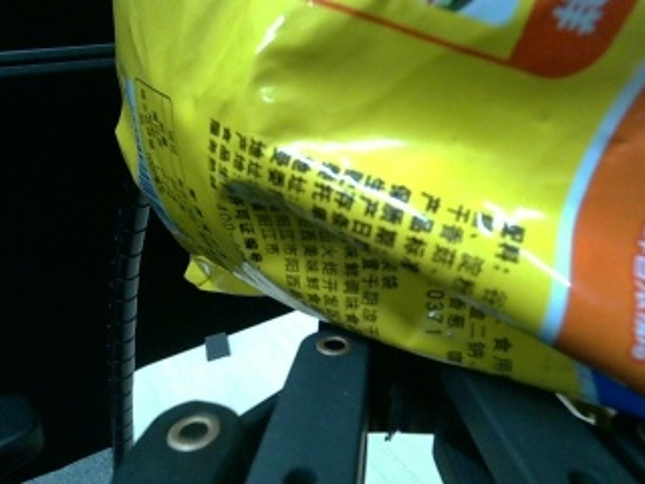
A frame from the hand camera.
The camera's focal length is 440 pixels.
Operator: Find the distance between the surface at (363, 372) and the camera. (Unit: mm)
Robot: Approx. 66 mm
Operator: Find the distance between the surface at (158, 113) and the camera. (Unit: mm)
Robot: Approx. 68 mm
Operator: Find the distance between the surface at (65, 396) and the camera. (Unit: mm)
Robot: Approx. 877 mm
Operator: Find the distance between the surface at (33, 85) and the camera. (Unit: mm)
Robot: Approx. 667 mm
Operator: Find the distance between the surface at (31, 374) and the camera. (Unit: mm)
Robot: Approx. 820 mm
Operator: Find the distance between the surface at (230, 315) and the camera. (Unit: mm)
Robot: Approx. 897 mm
